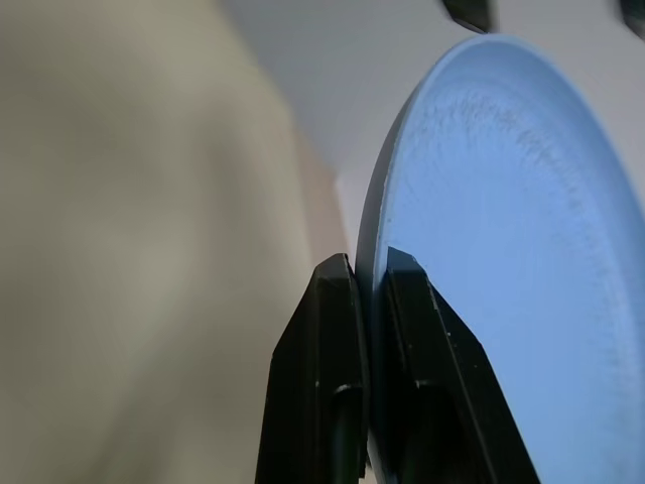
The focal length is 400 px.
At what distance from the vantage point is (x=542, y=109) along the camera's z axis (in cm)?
17.1

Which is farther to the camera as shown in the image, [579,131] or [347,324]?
[579,131]

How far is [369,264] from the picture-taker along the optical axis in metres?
0.078

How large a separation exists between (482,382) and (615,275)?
0.565ft

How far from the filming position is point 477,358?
64 millimetres

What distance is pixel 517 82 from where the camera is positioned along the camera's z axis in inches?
6.18

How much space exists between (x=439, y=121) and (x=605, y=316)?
5.24 inches

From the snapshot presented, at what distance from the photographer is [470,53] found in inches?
5.35

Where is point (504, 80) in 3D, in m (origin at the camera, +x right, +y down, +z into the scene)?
(0.072, -0.063, 0.153)

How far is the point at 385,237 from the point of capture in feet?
0.257

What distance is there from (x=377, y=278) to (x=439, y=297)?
12 mm

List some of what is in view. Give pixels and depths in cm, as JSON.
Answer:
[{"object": "blue plate", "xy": [523, 252], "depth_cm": 16.4}]

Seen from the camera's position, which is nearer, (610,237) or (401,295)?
(401,295)

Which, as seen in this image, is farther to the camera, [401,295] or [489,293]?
[489,293]

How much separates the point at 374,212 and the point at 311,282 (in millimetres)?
20

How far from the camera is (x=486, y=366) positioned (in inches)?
2.52

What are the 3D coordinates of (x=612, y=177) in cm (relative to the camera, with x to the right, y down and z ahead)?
(14.5, -3.2, 19.4)

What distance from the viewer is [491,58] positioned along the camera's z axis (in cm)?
14.4
